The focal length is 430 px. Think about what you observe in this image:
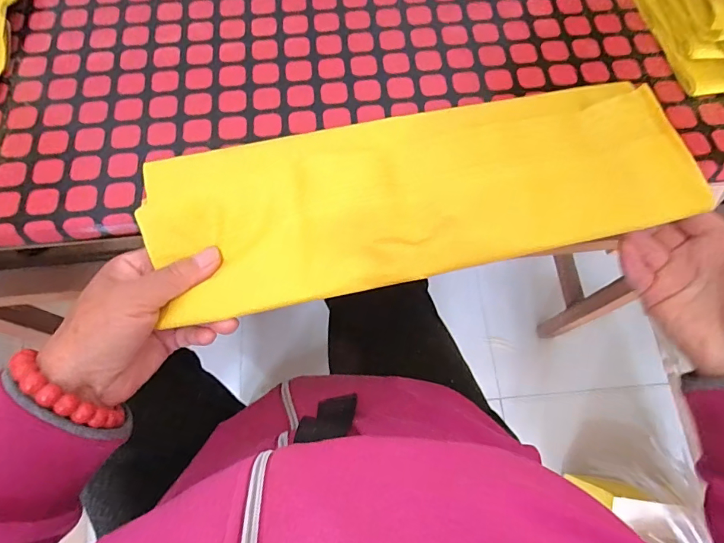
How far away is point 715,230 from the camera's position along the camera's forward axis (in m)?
0.29

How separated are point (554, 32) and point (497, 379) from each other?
0.78m

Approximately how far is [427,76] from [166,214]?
225 millimetres

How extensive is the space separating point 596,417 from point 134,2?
3.385 ft

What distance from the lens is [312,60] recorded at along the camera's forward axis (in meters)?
0.35

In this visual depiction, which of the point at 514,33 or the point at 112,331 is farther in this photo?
the point at 514,33

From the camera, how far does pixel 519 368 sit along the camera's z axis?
3.245 feet

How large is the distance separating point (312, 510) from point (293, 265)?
5.43 inches

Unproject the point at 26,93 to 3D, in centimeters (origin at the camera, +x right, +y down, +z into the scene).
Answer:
(-26.6, -14.1, 34.4)

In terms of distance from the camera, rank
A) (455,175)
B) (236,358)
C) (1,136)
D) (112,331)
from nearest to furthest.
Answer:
(112,331) < (455,175) < (1,136) < (236,358)

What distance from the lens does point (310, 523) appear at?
0.18 meters

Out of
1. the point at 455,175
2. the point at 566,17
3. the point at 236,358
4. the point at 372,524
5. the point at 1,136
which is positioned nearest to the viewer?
the point at 372,524

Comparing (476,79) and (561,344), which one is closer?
(476,79)

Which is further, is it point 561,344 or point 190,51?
point 561,344

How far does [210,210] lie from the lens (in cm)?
29.0

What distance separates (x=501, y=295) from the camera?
1.03 meters

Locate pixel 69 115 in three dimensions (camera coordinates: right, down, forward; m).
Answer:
(-0.226, -0.121, 0.334)

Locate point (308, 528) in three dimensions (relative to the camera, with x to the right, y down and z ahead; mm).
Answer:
(-22, 107, 177)

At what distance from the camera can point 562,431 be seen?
36.74 inches

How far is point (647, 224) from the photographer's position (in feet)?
0.85

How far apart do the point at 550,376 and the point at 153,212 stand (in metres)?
0.98

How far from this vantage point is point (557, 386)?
99.6cm

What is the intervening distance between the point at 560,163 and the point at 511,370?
2.607 feet
